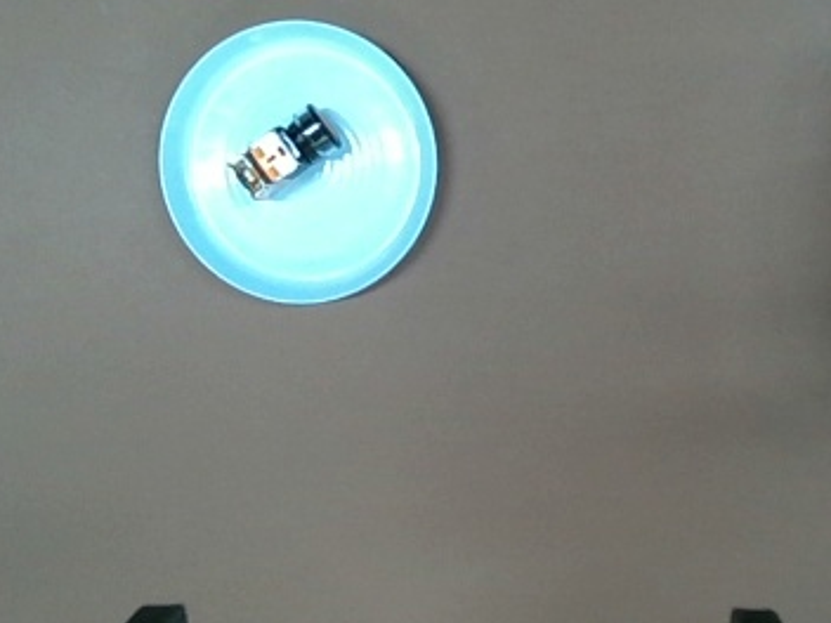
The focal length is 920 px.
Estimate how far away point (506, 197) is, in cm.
61.8
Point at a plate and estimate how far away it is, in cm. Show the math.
Location: (360, 237)
Edge pixels: (298, 20), (298, 303)
Size in pixels = 303 - 20 = 283 px
True size ≈ 18.5 cm
Depth = focal length * true size / size in pixels = 920 * 18.5 / 283 = 60.1 cm
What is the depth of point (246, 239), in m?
0.618
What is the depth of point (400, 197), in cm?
60.9
